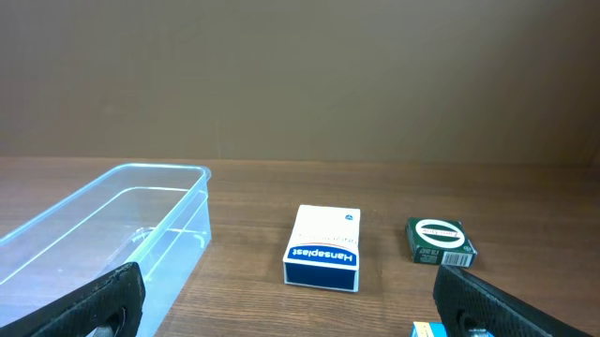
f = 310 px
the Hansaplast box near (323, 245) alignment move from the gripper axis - right 1.1 inches, down 5.7 inches
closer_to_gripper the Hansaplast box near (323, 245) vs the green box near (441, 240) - the Hansaplast box
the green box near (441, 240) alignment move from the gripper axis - right 6.6 inches, down 6.1 inches
